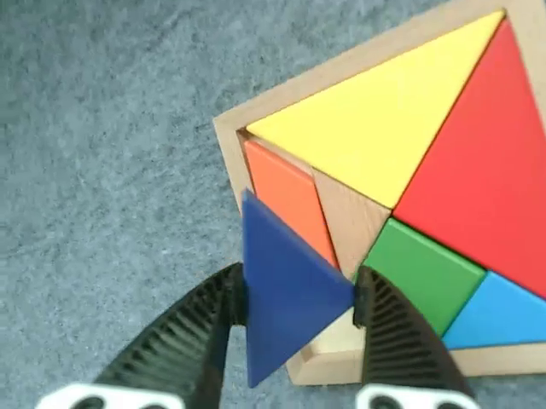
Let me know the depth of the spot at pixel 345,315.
15 cm
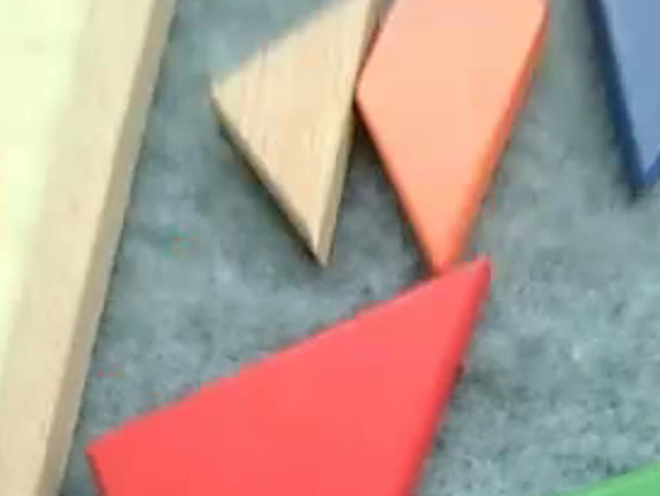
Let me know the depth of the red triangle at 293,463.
16 cm
